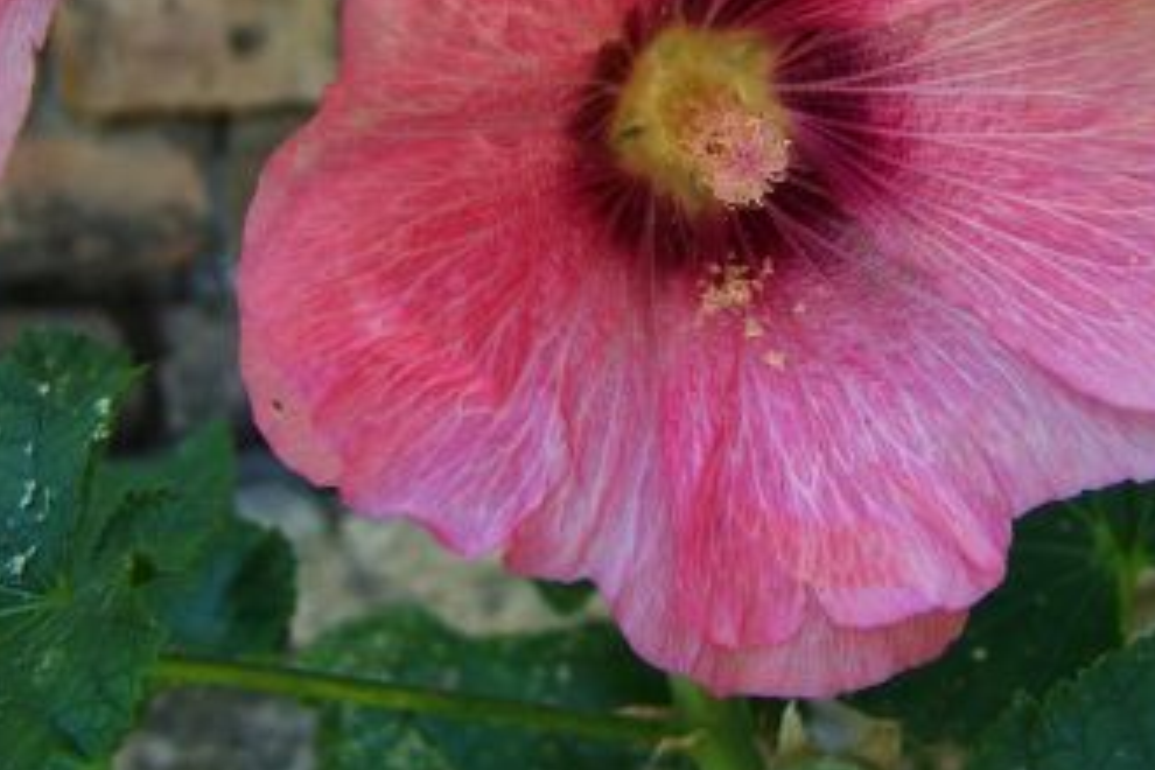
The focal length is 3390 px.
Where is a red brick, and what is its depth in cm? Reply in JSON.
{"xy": [194, 40], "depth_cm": 65.7}
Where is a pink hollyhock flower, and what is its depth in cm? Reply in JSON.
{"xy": [747, 159], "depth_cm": 36.7}
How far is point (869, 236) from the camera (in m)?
0.367
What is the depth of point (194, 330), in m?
0.687
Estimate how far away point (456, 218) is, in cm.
34.0
